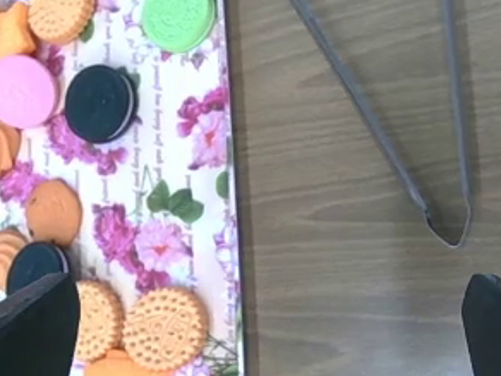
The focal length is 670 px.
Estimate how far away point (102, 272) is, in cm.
39.7
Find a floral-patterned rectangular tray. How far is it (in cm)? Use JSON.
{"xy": [158, 188], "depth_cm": 38.7}
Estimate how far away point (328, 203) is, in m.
0.35
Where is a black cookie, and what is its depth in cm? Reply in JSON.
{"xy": [100, 100], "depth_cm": 39.2}
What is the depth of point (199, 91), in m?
0.38
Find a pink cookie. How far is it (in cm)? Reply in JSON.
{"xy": [21, 88], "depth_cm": 40.9}
